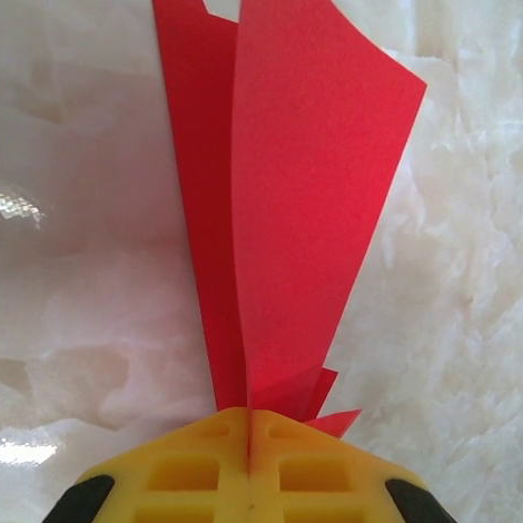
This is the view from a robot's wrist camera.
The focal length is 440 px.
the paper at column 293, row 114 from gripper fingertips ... 9.8cm.
